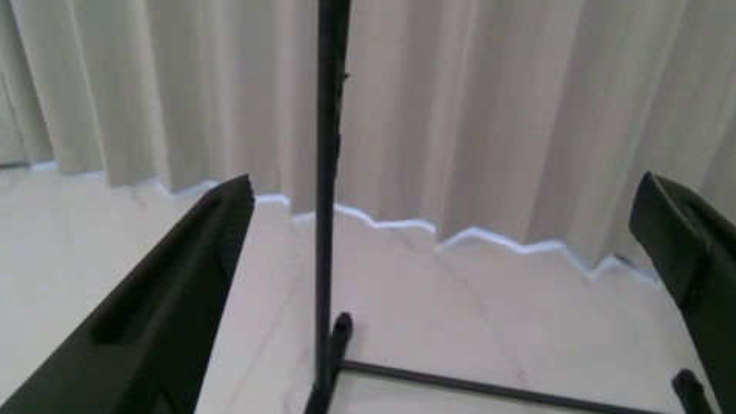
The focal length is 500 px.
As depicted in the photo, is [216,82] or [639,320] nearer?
[639,320]

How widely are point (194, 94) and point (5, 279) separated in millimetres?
611

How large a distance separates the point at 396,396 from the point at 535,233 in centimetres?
65.0

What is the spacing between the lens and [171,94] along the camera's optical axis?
1.35 meters

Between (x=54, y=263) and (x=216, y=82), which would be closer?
(x=54, y=263)

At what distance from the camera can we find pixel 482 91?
1.20 meters

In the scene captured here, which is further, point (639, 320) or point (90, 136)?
point (90, 136)

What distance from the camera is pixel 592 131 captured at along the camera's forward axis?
1194 mm

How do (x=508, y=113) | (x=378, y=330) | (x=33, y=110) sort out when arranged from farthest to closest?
1. (x=33, y=110)
2. (x=508, y=113)
3. (x=378, y=330)

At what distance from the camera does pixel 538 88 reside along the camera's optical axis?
3.827 feet

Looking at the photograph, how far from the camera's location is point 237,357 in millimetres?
972

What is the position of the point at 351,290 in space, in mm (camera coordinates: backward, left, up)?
(-1168, 33, -195)

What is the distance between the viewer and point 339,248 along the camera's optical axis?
1308 millimetres

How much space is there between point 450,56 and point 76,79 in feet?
3.29

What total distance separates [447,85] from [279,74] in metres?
0.43

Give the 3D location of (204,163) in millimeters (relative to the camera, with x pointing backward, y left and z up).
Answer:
(-1470, 468, 124)

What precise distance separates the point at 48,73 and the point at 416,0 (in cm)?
99.6

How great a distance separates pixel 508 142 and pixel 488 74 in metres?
0.19

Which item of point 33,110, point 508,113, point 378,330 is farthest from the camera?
point 33,110

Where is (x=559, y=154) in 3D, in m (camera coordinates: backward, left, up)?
(-1.226, -0.489, 0.132)

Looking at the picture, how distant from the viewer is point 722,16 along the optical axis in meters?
1.00

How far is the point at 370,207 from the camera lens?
55.89 inches

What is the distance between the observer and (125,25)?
1301mm
